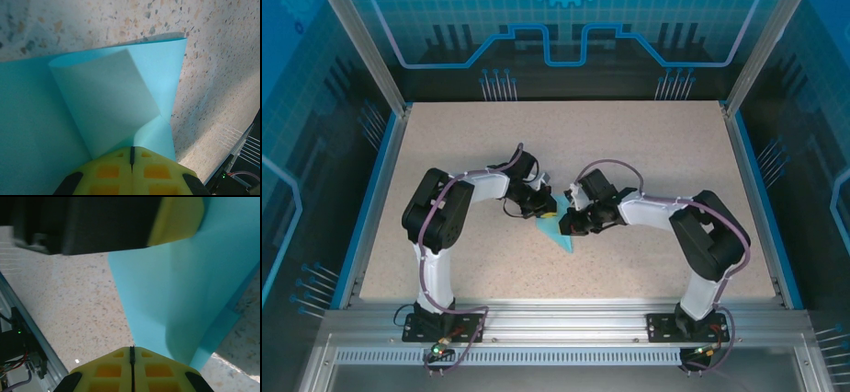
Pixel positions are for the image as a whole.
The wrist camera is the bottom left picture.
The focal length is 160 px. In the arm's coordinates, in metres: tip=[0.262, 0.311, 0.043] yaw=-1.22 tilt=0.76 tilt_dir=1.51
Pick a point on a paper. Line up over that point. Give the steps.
Paper: at (162, 298)
Where the gripper would land: (163, 335)
Gap right in the image ≈ -0.001 m
Gap up in the image ≈ 0.028 m
Image right, in the arm's axes = (cos(yaw), sin(yaw)) = (cos(-1.22), sin(-1.22)) = (0.344, -0.939)
Image up, in the arm's axes = (-sin(yaw), cos(yaw)) = (0.939, 0.344)
Move = gap right · image right + gap up · image up = -0.001 · (0.344, -0.939) + 0.028 · (0.939, 0.344) = (0.026, 0.011) m
Target = tip + move = (0.262, 0.311) + (0.026, 0.011) = (0.288, 0.322) m
Distance to move = √(0.026² + 0.011²) = 0.028 m
Lined up before the move (within 0.02 m)? 0.028 ≥ 0.02, so no
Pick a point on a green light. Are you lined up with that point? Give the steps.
Green light: at (19, 331)
Where the gripper would land: (163, 335)
Gap right in the image ≈ -0.356 m
Gap up in the image ≈ -0.088 m (measured parallel to the ground, though from here the point appears above the landing spot)
Image right, in the arm's axes = (cos(yaw), sin(yaw)) = (cos(-1.22), sin(-1.22)) = (0.344, -0.939)
Image up, in the arm's axes = (-sin(yaw), cos(yaw)) = (0.939, 0.344)
Move = gap right · image right + gap up · image up = -0.356 · (0.344, -0.939) + (-0.088) · (0.939, 0.344) = (-0.205, 0.304) m
Target = tip + move = (0.262, 0.311) + (-0.205, 0.304) = (0.057, 0.615) m
Distance to move = √((-0.205)² + 0.304²) = 0.367 m
Lined up (within 0.02 m)? 0.367 ≥ 0.02, so no
